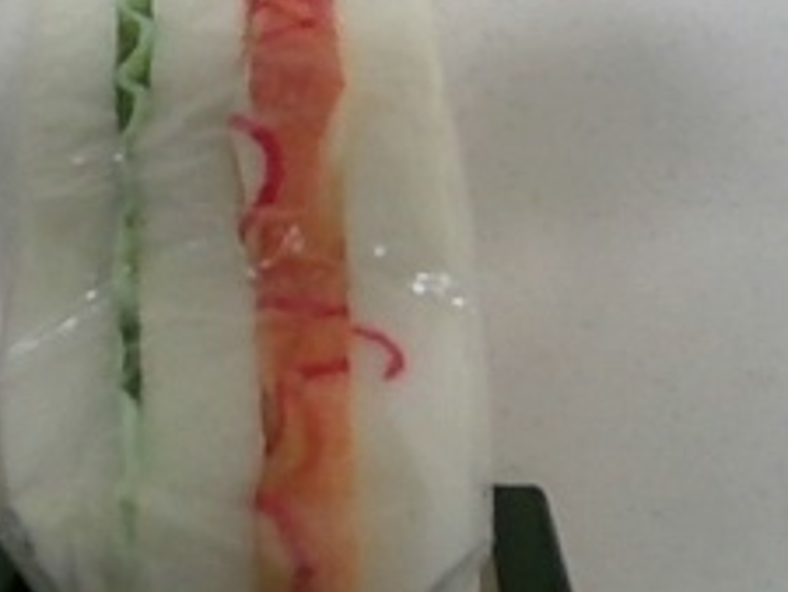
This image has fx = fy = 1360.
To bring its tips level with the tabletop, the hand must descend 49 mm.
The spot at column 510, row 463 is 0 mm above the tabletop.
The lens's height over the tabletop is 201 mm.
